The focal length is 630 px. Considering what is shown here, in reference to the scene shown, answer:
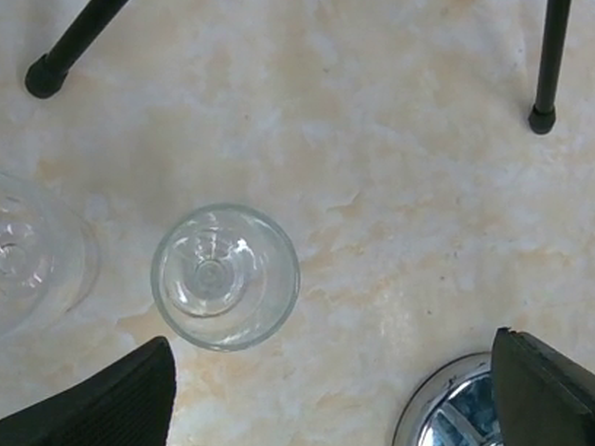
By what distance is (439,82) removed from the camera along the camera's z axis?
1.468 ft

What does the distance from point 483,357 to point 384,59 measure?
0.219m

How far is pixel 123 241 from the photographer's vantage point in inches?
15.32

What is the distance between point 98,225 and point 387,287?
0.190 metres

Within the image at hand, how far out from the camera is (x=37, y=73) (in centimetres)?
36.8

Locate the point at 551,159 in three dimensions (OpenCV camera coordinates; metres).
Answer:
(0.192, -0.048, 0.466)

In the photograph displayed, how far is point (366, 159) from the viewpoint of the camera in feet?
1.412

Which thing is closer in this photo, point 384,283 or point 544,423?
point 544,423

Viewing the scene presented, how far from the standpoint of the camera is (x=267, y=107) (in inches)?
16.40

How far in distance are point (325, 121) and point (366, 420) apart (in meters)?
0.203

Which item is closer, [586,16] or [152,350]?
[152,350]

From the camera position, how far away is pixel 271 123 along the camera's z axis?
0.416 m

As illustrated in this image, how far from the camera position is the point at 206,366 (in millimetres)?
395

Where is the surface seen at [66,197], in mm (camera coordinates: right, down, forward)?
(-135, -14, 383)

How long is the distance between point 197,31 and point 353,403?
0.261 m

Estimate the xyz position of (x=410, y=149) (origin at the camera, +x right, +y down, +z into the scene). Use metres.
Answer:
(0.079, -0.051, 0.439)

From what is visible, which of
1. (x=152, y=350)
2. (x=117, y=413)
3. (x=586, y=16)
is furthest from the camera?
(x=586, y=16)

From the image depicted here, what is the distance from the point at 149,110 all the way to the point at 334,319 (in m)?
0.177

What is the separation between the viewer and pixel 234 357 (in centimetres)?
40.0

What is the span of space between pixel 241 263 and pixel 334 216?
138 mm

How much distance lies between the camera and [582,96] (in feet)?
1.562

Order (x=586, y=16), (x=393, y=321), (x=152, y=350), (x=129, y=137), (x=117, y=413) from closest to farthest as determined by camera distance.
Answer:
(x=117, y=413) < (x=152, y=350) < (x=129, y=137) < (x=393, y=321) < (x=586, y=16)

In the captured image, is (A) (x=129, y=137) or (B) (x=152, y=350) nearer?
(B) (x=152, y=350)
